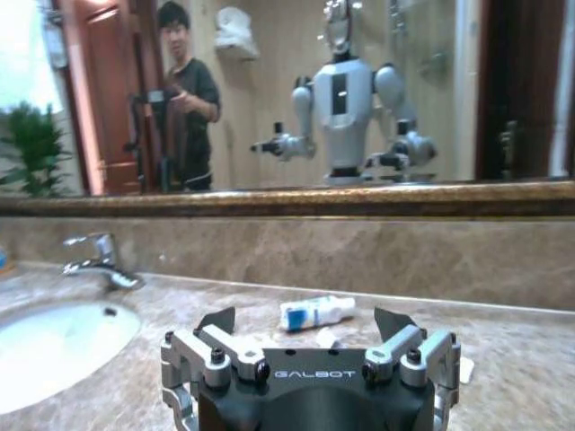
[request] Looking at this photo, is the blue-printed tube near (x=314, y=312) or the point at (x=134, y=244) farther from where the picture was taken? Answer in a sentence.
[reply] In this photo, of the blue-printed tube near (x=314, y=312) and the point at (x=134, y=244), the more distant one is the point at (x=134, y=244).
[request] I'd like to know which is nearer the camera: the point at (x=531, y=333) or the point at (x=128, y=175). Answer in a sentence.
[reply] From the camera's viewpoint, the closer of the point at (x=531, y=333) and the point at (x=128, y=175) is the point at (x=531, y=333).
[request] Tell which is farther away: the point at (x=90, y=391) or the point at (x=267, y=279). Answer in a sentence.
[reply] Of the point at (x=90, y=391) and the point at (x=267, y=279), the one farther from the camera is the point at (x=267, y=279).
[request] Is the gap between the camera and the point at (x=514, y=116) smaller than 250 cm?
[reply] yes
